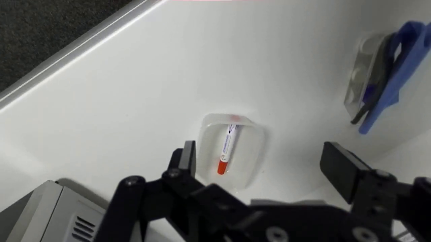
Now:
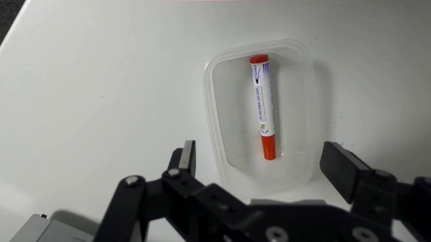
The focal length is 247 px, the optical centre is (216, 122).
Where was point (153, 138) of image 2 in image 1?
[150, 147]
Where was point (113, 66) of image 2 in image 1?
[142, 99]
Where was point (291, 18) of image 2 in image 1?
[261, 100]
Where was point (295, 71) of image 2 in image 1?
[253, 129]
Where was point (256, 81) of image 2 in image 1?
[229, 132]
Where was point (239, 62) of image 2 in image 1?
[222, 116]
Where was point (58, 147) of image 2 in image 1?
[81, 139]
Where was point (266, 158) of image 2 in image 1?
[218, 172]
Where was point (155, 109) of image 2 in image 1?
[159, 130]
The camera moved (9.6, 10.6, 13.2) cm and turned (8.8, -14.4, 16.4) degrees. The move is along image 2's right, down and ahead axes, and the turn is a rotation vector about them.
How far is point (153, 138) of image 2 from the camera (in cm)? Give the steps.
In image 1: (150, 147)
Lens distortion: small
Corrected for the turn = (150, 147) rotated by (-8.8, 14.4, -16.4) degrees = (227, 194)
Parallax in x = 227 - 153 = 74 px
Pixels from centre = 227 - 216 = 11 px
Depth = (focal length * move right - pixels from centre * move ahead) / parallax = (247 * 9.6 - 11 * 13.2) / 74 = (2371.2 - 145.2) / 74 = 2226 / 74 = 30.1 cm
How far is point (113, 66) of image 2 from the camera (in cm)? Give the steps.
In image 1: (142, 99)
Lens distortion: small
Corrected for the turn = (142, 99) rotated by (-8.8, 14.4, -16.4) degrees = (207, 149)
Parallax in x = 207 - 113 = 94 px
Pixels from centre = 207 - 216 = -9 px
Depth = (focal length * move right - pixels from centre * move ahead) / parallax = (247 * 9.6 - (-9) * 13.2) / 94 = (2371.2 - (-118.8)) / 94 = 2490 / 94 = 26.5 cm
